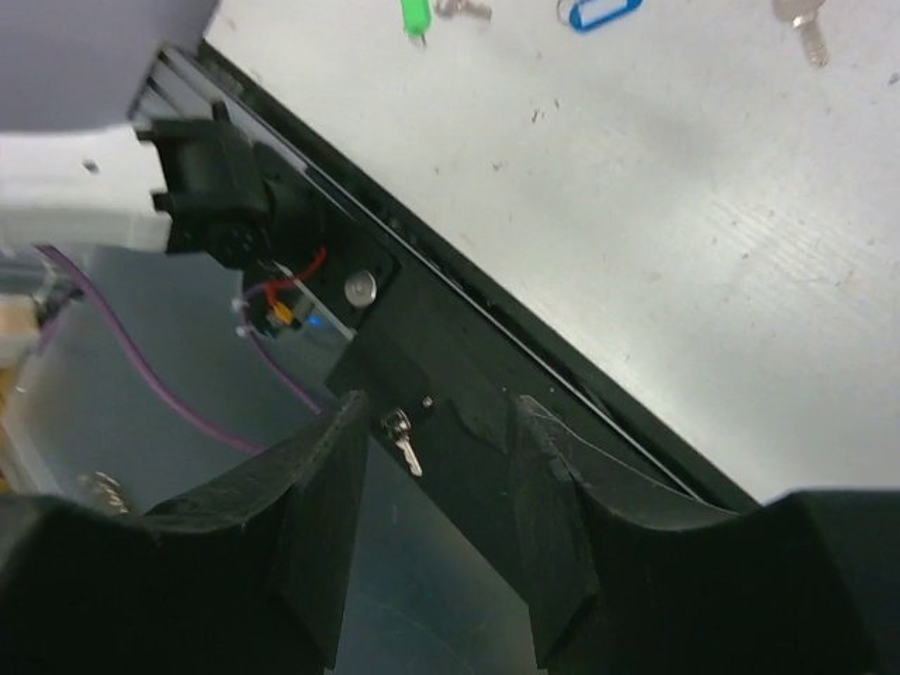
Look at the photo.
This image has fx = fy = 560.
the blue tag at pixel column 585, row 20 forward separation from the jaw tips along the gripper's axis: 31.8 centimetres
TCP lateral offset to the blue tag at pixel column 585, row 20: right 9.6 centimetres
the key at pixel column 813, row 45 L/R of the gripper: right
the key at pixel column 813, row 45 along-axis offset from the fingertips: 24.1 centimetres
